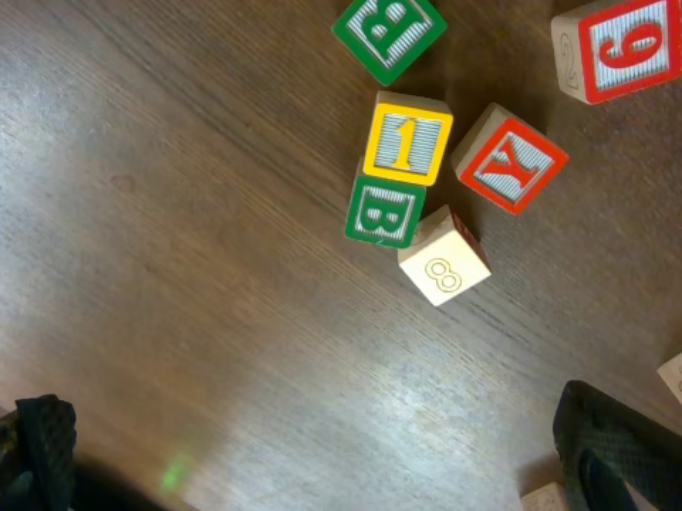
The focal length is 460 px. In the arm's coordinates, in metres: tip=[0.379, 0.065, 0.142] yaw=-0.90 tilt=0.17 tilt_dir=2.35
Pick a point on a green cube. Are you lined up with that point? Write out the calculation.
Green cube: at (387, 200)
Going straight down, the gripper lands at: (345, 208)
Error right in the image ≈ 0.018 m
Error up in the image ≈ 0.005 m
Image right, in the arm's axes = (cos(yaw), sin(yaw)) = (cos(-0.90), sin(-0.90)) = (0.622, -0.783)
Image up, in the arm's axes = (-sin(yaw), cos(yaw)) = (0.783, 0.622)
Move = error right × image right + error up × image up = 0.018 × (0.622, -0.783) + 0.005 × (0.783, 0.622) = (0.015, -0.011) m
Target = tip + move = (0.379, 0.065) + (0.015, -0.011) = (0.394, 0.054) m
Length of the move = √(0.015² + (-0.011)²) = 0.019 m
Lined up (within 0.02 m)? 0.019 < 0.02, so yes
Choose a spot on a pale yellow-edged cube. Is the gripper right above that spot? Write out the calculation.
Pale yellow-edged cube: at (444, 263)
Going straight down, the gripper lands at: (345, 208)
Error right in the image ≈ 0.045 m
Error up in the image ≈ -0.023 m
Image right, in the arm's axes = (cos(yaw), sin(yaw)) = (cos(-0.90), sin(-0.90)) = (0.622, -0.783)
Image up, in the arm's axes = (-sin(yaw), cos(yaw)) = (0.783, 0.622)
Move = error right × image right + error up × image up = 0.045 × (0.622, -0.783) + (-0.023) × (0.783, 0.622) = (0.010, -0.050) m
Target = tip + move = (0.379, 0.065) + (0.010, -0.050) = (0.389, 0.015) m
Length of the move = √(0.010² + (-0.050)²) = 0.051 m
Lined up (within 0.02 m)? 0.051 ≥ 0.02, so no
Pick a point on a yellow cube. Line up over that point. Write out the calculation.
Yellow cube: at (411, 119)
Going straight down, the gripper lands at: (345, 208)
Error right in the image ≈ 0.024 m
Error up in the image ≈ 0.040 m
Image right, in the arm's axes = (cos(yaw), sin(yaw)) = (cos(-0.90), sin(-0.90)) = (0.622, -0.783)
Image up, in the arm's axes = (-sin(yaw), cos(yaw)) = (0.783, 0.622)
Move = error right × image right + error up × image up = 0.024 × (0.622, -0.783) + 0.040 × (0.783, 0.622) = (0.046, 0.006) m
Target = tip + move = (0.379, 0.065) + (0.046, 0.006) = (0.425, 0.071) m
Length of the move = √(0.046² + 0.006²) = 0.046 m
Lined up before the move (within 0.02 m)? 0.046 ≥ 0.02, so no
